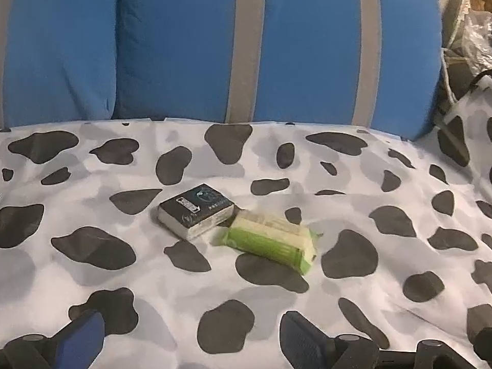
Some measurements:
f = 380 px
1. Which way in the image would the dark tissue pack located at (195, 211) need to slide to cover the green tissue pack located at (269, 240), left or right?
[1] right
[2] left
1
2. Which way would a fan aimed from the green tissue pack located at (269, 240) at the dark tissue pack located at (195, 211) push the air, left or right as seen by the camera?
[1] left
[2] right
1
